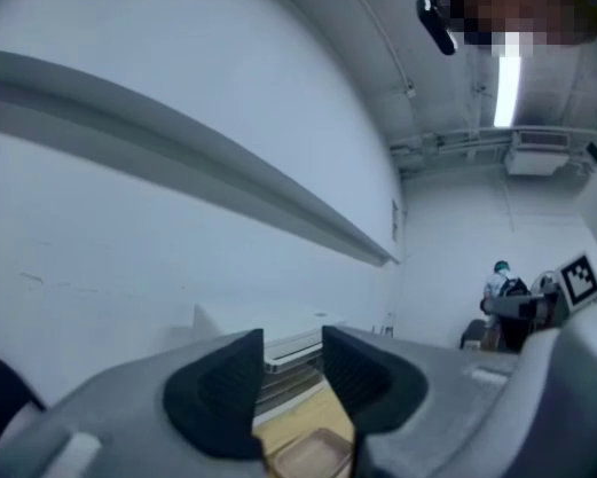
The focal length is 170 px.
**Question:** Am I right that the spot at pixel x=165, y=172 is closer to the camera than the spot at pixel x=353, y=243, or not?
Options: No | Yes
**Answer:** Yes

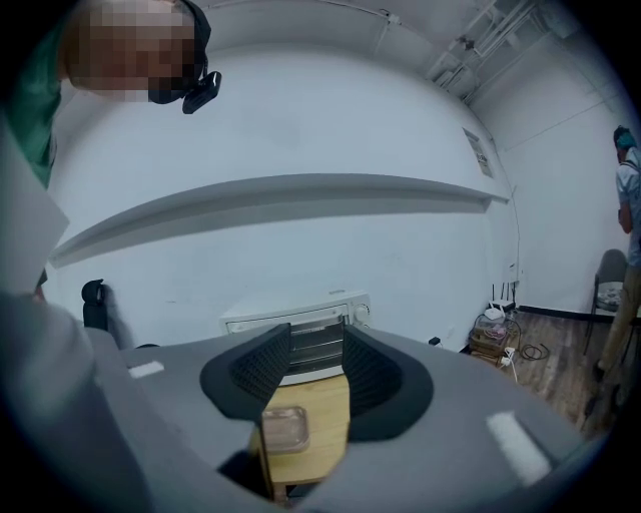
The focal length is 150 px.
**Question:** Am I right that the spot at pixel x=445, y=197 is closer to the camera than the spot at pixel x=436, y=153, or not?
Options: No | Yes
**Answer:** No

